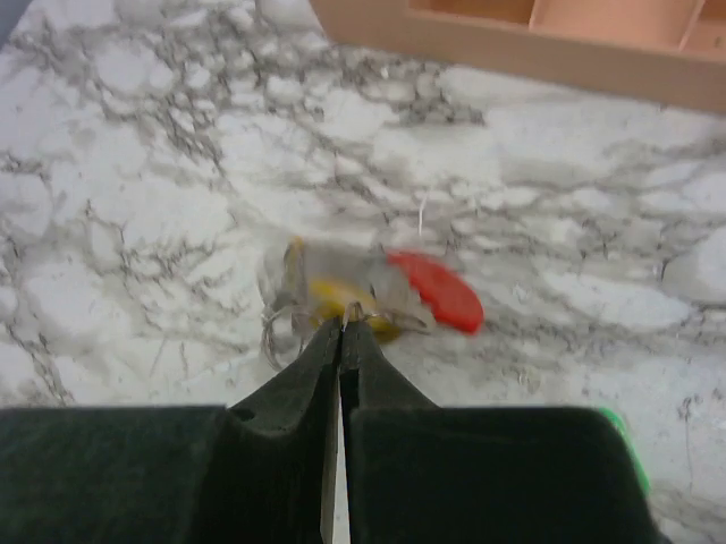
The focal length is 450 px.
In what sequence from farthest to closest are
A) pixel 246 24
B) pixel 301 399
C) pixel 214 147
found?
pixel 246 24 → pixel 214 147 → pixel 301 399

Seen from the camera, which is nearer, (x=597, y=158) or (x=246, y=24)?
(x=597, y=158)

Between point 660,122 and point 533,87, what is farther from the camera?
point 533,87

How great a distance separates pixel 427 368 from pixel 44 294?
1.080 feet

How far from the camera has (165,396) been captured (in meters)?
0.313

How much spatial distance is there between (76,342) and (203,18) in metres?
0.307

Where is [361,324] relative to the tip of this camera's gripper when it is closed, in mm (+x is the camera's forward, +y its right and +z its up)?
(-12, 6, 3)

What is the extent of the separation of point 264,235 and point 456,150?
147mm

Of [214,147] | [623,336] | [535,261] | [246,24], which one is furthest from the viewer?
[246,24]

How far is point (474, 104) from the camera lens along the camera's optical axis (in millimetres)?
304

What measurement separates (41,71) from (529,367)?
1.794ft

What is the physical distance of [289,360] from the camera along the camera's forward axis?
0.293 metres

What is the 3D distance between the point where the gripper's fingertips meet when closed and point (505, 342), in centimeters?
14.0

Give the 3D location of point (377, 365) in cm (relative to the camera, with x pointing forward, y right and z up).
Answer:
(10.2, 0.3, -2.1)

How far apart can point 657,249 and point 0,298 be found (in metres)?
0.506

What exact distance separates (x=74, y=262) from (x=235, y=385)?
195mm

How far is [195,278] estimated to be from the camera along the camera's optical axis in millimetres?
332

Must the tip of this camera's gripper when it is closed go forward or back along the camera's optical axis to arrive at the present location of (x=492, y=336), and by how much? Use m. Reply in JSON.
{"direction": "forward", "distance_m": 0.111}

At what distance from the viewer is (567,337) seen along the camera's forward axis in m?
0.248

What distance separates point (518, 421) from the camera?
0.111 feet

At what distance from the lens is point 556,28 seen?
0.903ft

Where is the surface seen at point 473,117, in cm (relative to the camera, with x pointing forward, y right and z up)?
(30.1, 7.3, 10.6)

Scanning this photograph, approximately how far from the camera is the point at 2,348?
14.64 inches

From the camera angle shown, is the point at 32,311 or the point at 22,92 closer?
the point at 32,311

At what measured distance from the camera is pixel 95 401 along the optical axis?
1.082 feet

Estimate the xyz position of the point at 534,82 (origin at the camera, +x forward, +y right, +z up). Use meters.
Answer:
(0.295, 0.113, 0.128)

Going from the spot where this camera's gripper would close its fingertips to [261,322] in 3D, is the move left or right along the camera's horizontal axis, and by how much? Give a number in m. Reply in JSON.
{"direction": "left", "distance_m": 0.064}
